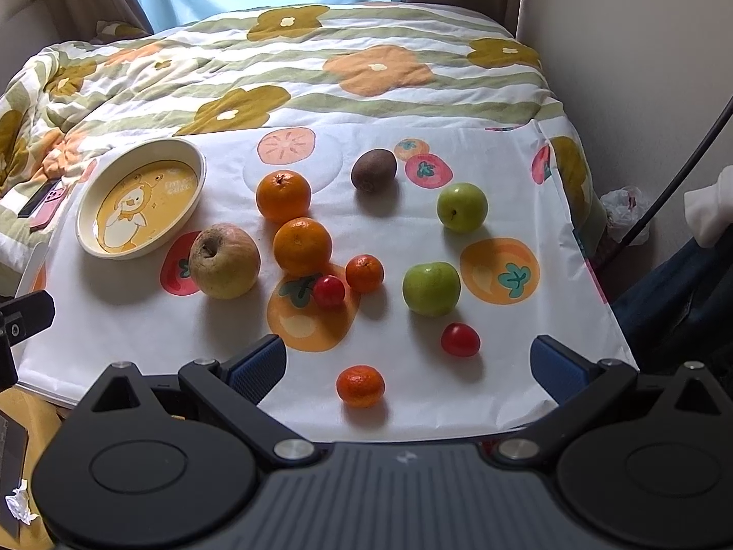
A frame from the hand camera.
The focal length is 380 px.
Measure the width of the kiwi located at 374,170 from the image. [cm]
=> 5.0 centimeters
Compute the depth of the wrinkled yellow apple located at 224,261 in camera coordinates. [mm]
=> 318 millimeters
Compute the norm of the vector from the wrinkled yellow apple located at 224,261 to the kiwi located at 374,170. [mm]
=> 196 millimeters
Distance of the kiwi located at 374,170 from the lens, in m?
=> 0.427 meters
